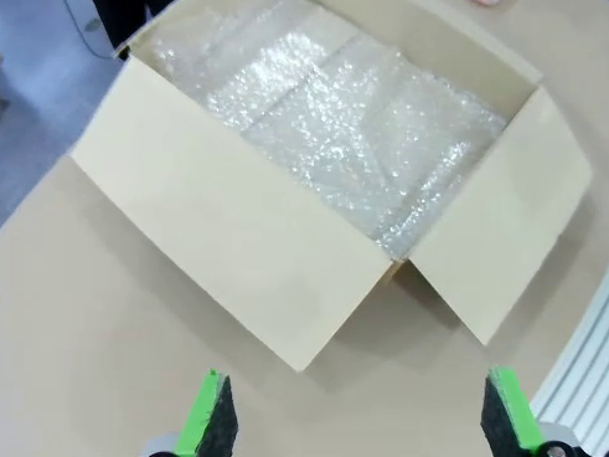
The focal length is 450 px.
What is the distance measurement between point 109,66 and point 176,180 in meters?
1.52

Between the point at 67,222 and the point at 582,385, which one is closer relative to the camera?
the point at 67,222

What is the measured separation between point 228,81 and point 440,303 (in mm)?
343

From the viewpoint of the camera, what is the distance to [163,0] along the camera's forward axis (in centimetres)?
104.9

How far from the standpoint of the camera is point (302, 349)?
0.37 meters

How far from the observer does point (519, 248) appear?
0.39 m

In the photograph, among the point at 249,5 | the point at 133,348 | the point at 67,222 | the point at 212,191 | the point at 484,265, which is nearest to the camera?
the point at 484,265

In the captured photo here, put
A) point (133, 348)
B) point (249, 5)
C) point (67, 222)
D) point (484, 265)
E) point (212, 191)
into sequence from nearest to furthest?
1. point (484, 265)
2. point (212, 191)
3. point (133, 348)
4. point (67, 222)
5. point (249, 5)

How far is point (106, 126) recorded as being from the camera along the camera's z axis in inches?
17.21

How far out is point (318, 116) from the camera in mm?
498

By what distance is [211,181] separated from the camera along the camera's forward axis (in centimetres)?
39.8

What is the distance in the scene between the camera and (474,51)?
1.462 ft

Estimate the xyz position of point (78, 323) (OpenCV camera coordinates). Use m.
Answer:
(-0.246, 0.098, 0.438)

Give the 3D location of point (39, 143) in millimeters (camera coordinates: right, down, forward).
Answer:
(-1043, -344, 1535)

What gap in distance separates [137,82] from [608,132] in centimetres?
59.9

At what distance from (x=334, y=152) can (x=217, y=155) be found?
14.2 centimetres

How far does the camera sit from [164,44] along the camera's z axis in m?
0.46

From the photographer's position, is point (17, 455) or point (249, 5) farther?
point (249, 5)

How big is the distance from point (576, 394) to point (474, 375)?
10.36 inches

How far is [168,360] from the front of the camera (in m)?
0.43

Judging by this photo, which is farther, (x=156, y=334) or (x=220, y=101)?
(x=220, y=101)

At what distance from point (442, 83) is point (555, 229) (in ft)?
0.73

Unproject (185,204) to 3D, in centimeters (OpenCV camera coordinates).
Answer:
(-11.0, -2.3, 40.4)
